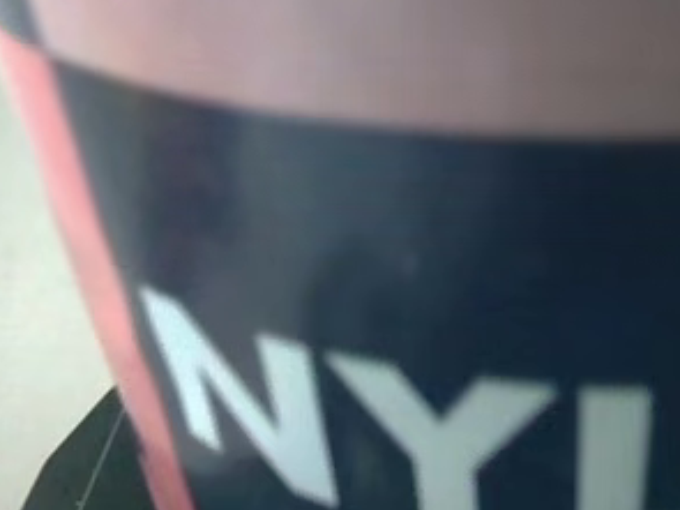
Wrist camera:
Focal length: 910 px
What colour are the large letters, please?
Pale white
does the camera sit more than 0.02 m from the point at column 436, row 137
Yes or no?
yes
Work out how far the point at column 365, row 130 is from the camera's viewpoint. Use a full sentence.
As far as I can tell, the point at column 365, row 130 is 0.038 m from the camera.
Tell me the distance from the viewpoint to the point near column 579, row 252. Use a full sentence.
In this image, the depth of the point near column 579, row 252 is roughly 0.038 m.
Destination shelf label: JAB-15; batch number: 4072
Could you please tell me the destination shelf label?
JAB-15
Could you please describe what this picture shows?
A blurry close-up shows a dark, curved surface with large pale lettering, a pinkish band above it and a pink-red strip along its left edge, against a pale background with a dark shape at the lower left.
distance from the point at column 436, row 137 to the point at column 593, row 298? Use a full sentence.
In the real scene, the point at column 436, row 137 and the point at column 593, row 298 are separated by 0.010 m, point to point.
